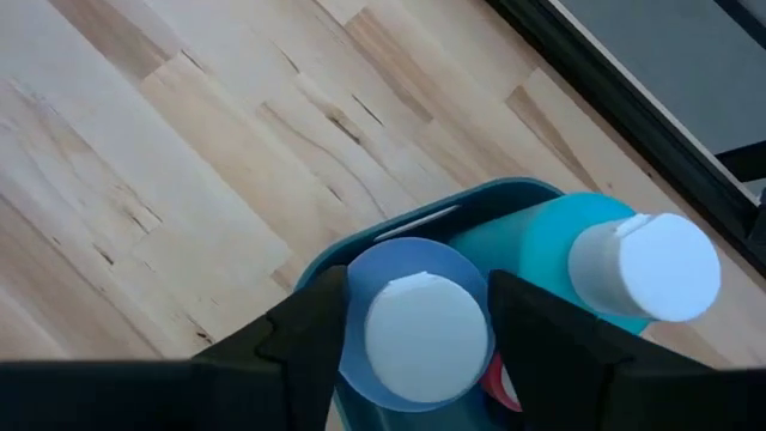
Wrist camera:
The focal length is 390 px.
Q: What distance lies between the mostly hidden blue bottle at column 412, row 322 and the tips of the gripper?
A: 2.1 centimetres, roughly.
